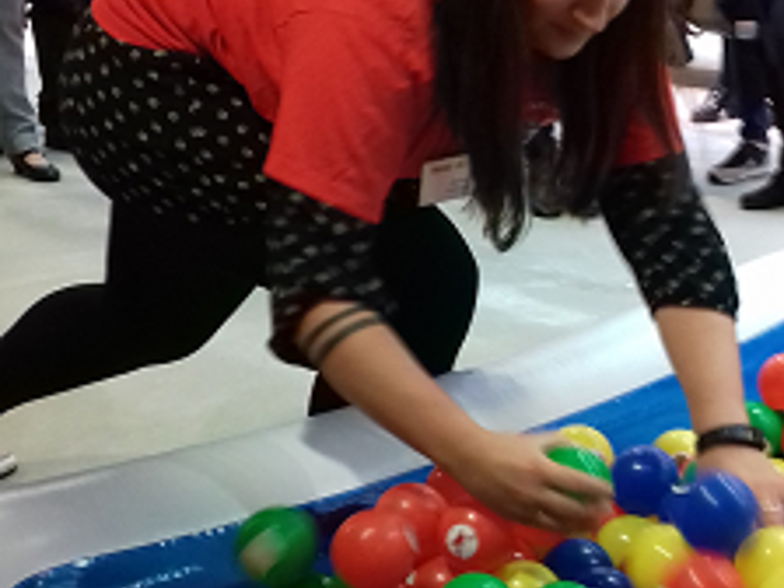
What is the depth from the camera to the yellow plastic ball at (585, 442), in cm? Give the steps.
Opposite edges: (556, 430), (614, 459)
Physical size across the view ≈ 8.2 cm
Apparent size = √((614 - 556)² + (459 - 430)²) = 65 px
Focal length ≈ 1670 px
Depth = focal length × physical size / apparent size = 1670 × 8.2 / 65 = 210.7 cm
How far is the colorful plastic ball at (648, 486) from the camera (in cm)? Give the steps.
Opposite edges: (645, 445), (645, 518)
Physical size across the view ≈ 8.8 cm
Apparent size = 518 - 445 = 73 px
Depth = focal length × physical size / apparent size = 1670 × 8.8 / 73 = 201.3 cm
